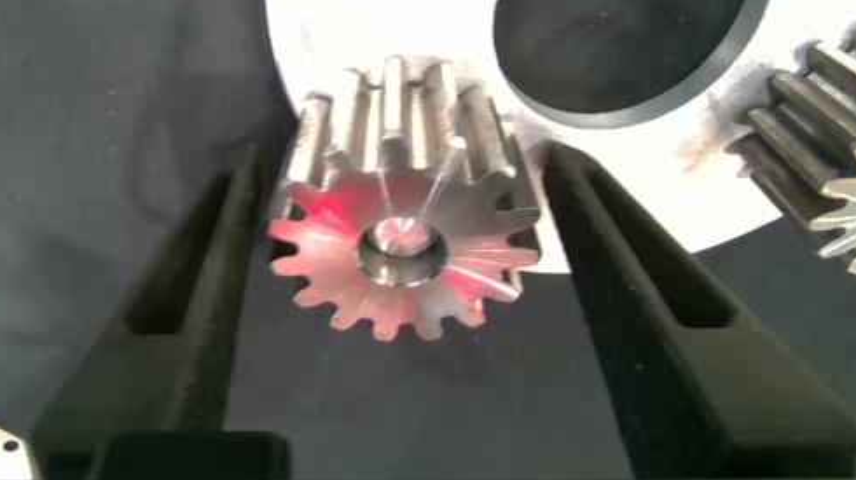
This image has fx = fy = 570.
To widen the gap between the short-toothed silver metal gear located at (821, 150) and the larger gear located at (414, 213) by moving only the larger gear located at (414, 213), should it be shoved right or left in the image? left
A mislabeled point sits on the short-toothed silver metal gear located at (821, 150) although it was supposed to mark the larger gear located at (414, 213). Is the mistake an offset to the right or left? right
